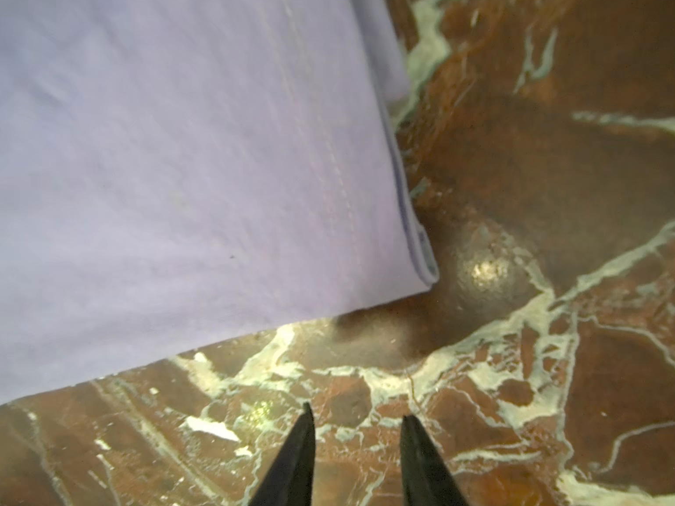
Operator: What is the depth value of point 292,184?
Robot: Close to 95 mm.
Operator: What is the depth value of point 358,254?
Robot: Close to 100 mm.
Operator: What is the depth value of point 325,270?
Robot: Close to 105 mm.
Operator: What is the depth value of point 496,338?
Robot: Close to 102 mm.
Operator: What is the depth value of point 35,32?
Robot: Close to 92 mm.
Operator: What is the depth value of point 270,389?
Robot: Close to 132 mm.
